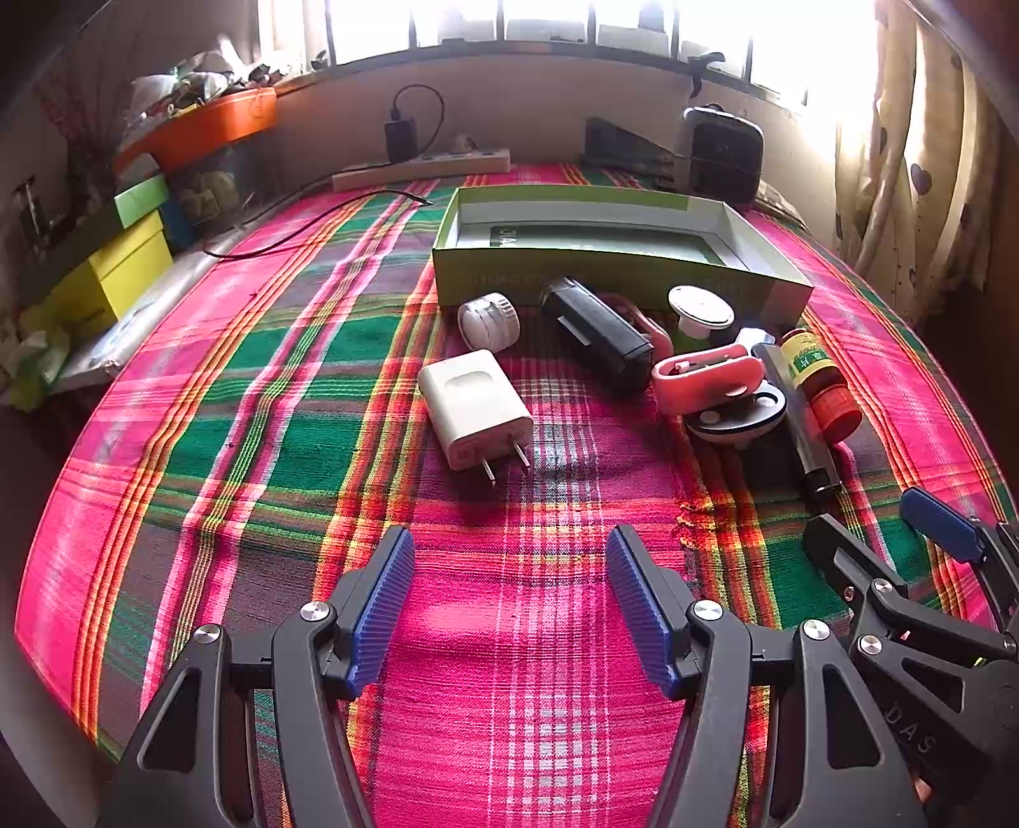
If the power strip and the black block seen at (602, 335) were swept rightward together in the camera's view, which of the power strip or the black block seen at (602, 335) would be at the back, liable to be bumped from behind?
the power strip
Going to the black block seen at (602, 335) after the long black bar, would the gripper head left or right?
left
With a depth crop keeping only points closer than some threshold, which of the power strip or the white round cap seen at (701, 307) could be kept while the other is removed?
the white round cap
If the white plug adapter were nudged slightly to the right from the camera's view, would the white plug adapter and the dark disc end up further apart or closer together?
closer together
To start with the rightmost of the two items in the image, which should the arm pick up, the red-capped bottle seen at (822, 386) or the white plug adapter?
the red-capped bottle
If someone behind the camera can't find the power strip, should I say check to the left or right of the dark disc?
left
